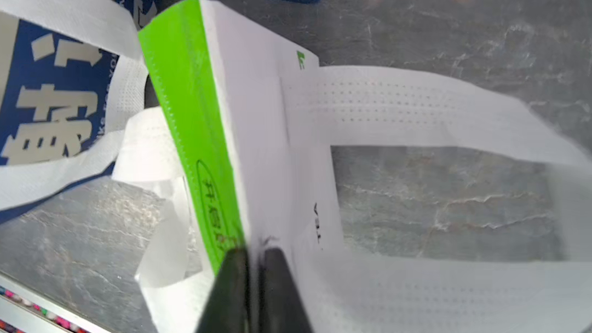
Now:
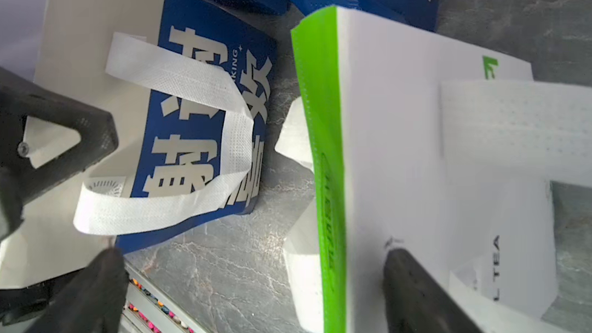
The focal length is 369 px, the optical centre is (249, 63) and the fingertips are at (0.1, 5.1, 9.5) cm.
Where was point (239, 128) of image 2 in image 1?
[131, 78]
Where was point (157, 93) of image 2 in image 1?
[32, 28]
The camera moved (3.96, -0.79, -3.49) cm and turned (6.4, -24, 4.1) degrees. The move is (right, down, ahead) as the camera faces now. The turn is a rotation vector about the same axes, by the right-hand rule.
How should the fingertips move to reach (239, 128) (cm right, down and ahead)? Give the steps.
Match in image 1: (131, 78)
Lens distortion: small
Without the rotation = (131, 78) rotated by (-6.4, 24, -4.1) degrees = (292, 121)
Parallax in x = 292 − 239 = 53 px
Pixels from centre = 292 − 249 = 43 px
Depth = (focal length × move right − pixels from centre × move ahead) / parallax = (369 × 3.96 − 43 × (-3.49)) / 53 = (1461.24 − (-150.07)) / 53 = 1611.31 / 53 = 30.4 cm
Right of the camera ≈ -0.9 cm
Down from the camera ≈ 5.0 cm
Offset = (right, down, depth) − fingertips = (-0.9, 5.0, 30.4) − (0.1, 5.1, 9.5) = (-1.0, -0.1, 20.9) cm
Would closing now pinch that exact spot? no
